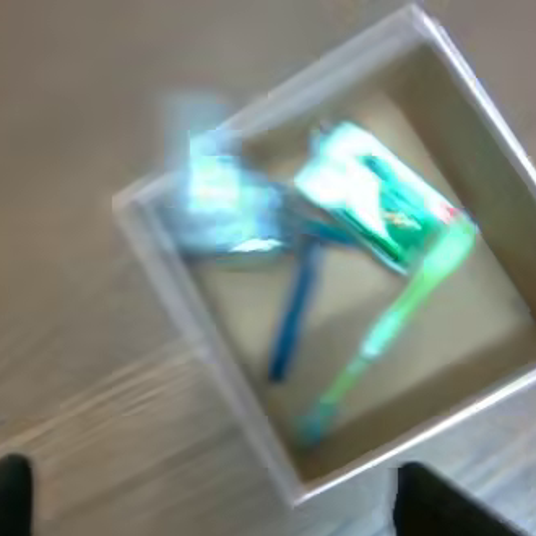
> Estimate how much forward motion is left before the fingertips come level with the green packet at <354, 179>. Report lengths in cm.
27.0 centimeters
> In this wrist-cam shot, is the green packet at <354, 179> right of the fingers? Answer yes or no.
yes
